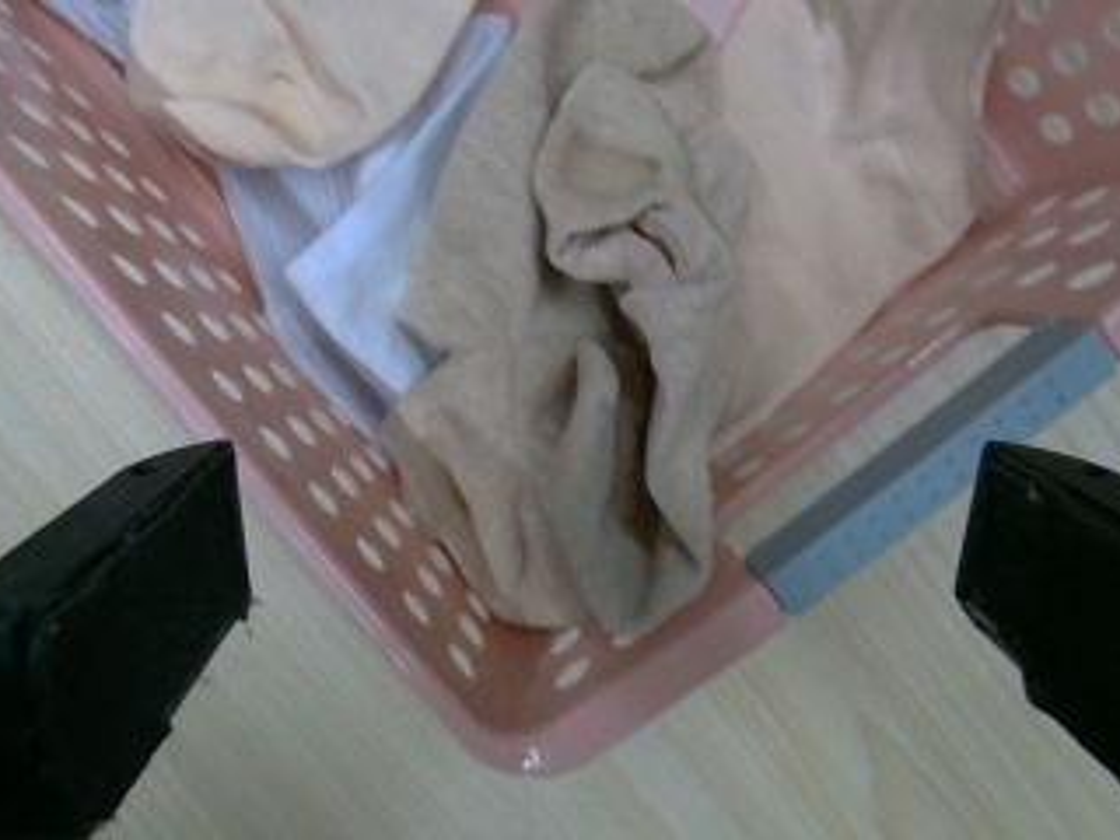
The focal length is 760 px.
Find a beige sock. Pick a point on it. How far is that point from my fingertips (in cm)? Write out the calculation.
Where the fingertips would meet: at (594, 464), depth ≈ 11.2 cm
Beige sock: at (274, 78), depth ≈ 19.2 cm
Ahead = object depth - fingertip depth = 19.2 - 11.2 = 8.0 cm
Right of the fingertips ≈ -7.5 cm
Down from the fingertips ≈ -9.3 cm
Distance = sqrt(ahead^2 + right^2 + down^2) = sqrt(8.0^2 + (-7.5)^2 + (-9.3)^2) = 14.4 cm
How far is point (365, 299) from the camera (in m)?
0.187
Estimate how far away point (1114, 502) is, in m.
0.073
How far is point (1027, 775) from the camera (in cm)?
24.0
